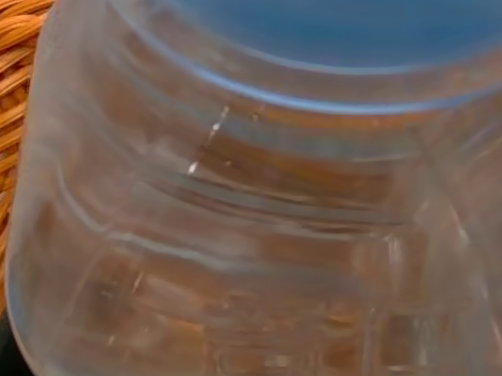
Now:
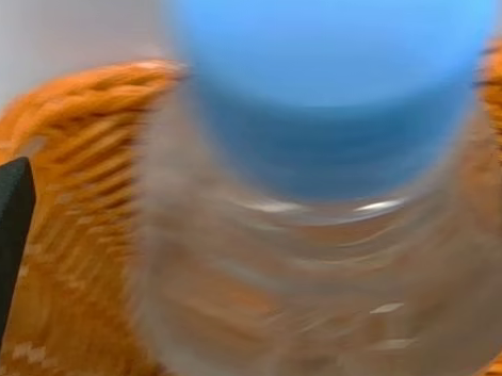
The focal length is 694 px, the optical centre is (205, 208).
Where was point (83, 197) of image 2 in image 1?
out of view
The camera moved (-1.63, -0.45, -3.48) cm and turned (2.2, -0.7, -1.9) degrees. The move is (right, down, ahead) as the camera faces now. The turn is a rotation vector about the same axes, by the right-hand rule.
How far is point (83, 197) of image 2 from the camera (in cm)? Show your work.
Match in image 1: out of view, so can't triangulate
Depth ≈ 20.6 cm
